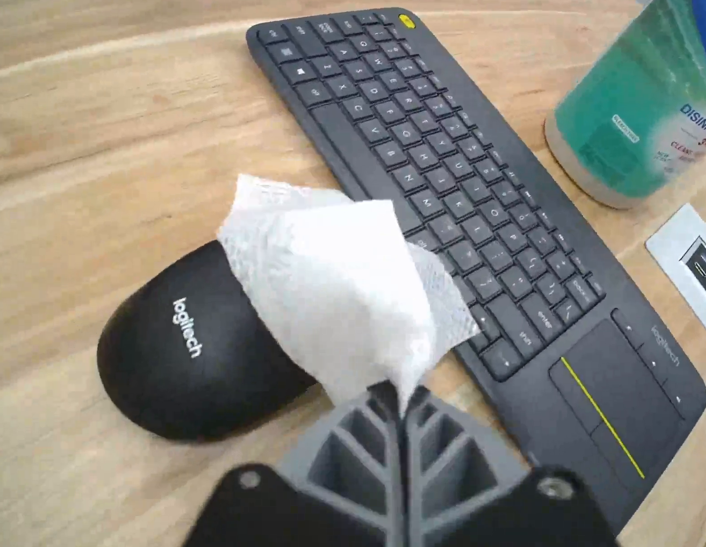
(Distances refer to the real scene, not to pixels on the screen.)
[INFO] point-to-point distance the point at (63, 219)–the point at (366, 189): 141 millimetres
[INFO] depth of the point at (168, 528): 147 millimetres
[INFO] the point at (672, 240) z distance from camera: 327 millimetres
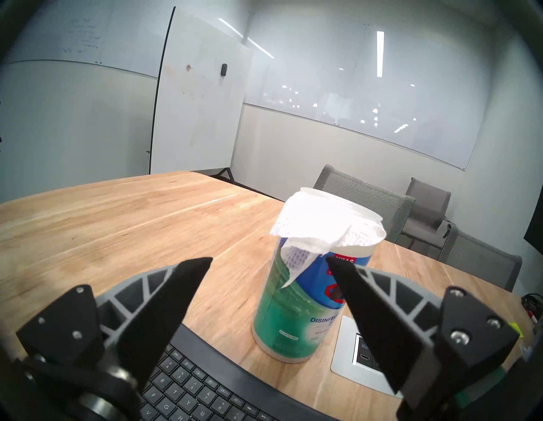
[INFO] point-to-point distance the point at (247, 382)–the point at (246, 202): 591 millimetres
[INFO] depth of the point at (247, 382): 201 millimetres
[INFO] the point at (121, 28) z distance from camera: 1208 millimetres
